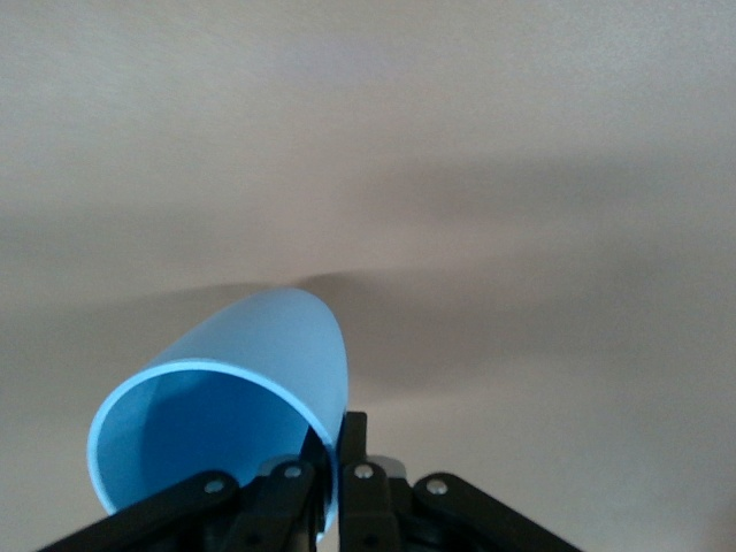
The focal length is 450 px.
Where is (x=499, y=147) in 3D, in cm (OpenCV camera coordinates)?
(6.7, -6.8, 23.3)

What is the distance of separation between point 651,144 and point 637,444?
7.97 inches

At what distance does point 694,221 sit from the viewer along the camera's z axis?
251 mm

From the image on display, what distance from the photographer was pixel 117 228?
239mm

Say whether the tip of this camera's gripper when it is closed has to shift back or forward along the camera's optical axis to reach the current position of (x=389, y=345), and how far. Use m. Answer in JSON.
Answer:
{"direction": "forward", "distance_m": 0.107}

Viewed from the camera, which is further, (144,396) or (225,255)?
(225,255)

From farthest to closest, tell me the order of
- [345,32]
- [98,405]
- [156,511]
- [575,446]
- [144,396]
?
[575,446], [98,405], [345,32], [144,396], [156,511]

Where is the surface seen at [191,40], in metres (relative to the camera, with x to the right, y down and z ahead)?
(-0.085, -0.113, 0.210)

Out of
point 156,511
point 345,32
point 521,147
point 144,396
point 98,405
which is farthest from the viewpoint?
point 98,405

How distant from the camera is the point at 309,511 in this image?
0.12 metres

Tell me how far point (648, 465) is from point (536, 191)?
0.722ft

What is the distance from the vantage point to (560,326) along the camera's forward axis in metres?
0.27

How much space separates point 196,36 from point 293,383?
6.90 inches

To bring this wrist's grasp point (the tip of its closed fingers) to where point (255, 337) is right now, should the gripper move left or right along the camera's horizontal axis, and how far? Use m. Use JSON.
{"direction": "left", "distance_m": 0.028}

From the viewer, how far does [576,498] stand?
320mm

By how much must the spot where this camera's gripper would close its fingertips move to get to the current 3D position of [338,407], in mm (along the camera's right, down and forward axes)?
(0, -15, -12)

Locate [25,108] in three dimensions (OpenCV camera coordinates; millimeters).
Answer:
(-170, -83, 217)

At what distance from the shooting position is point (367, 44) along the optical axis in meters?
0.21

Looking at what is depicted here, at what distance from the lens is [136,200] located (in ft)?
0.77

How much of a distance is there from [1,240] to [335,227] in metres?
0.18

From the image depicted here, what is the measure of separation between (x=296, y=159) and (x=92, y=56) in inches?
4.17

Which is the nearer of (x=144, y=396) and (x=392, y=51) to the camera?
(x=144, y=396)

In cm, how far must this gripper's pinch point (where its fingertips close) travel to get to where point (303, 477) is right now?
5.0

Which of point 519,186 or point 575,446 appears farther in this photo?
point 575,446

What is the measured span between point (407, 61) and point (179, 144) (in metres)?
0.12

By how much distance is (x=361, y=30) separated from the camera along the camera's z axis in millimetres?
211

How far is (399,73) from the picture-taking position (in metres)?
0.22
